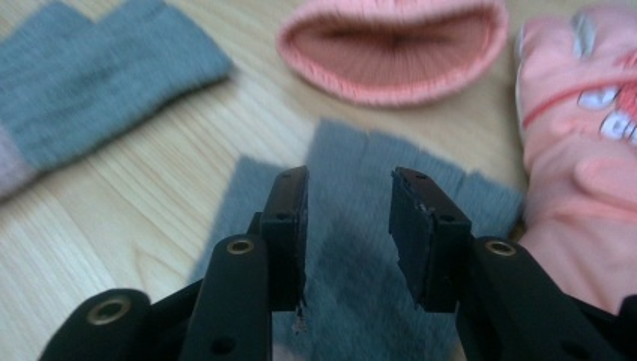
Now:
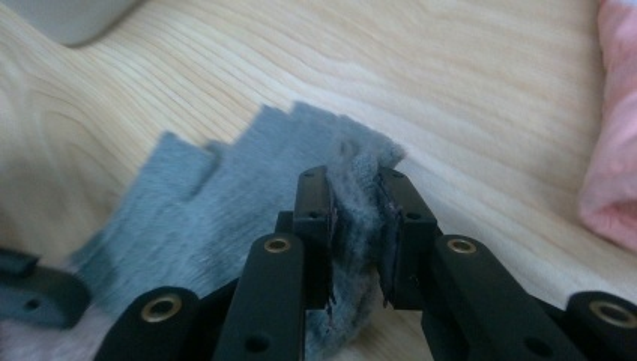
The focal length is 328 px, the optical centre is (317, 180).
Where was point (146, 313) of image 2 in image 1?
on the gripper
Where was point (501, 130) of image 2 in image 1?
[274, 27]
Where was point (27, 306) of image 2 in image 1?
out of view
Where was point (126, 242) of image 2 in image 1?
out of view
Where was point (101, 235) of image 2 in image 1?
out of view
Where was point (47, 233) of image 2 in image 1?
out of view
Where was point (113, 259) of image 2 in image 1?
out of view
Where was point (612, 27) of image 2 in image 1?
out of view
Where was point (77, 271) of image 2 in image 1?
out of view
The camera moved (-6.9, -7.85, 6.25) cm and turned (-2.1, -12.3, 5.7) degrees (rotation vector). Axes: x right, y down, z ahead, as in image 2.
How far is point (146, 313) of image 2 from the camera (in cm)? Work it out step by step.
Match in image 1: it moves with the camera, so can't triangulate
Depth ≈ 5.5 cm
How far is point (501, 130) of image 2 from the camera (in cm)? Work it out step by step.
Match in image 1: (274, 27)
Lens distortion: small
Corrected for the turn = (274, 27) rotated by (2.1, 12.3, -5.7) degrees = (329, 15)
Disparity in x = 329 − 501 = -172 px
Pixels from centre = 329 − 317 = 12 px
Depth = (focal length × move right − pixels from centre × move ahead) ÷ disparity = (328 × (-6.9) − 12 × 6.25) ÷ (-172) = (-2263.2 − 75) ÷ (-172) = -2338.2 ÷ (-172) = 13.6 cm
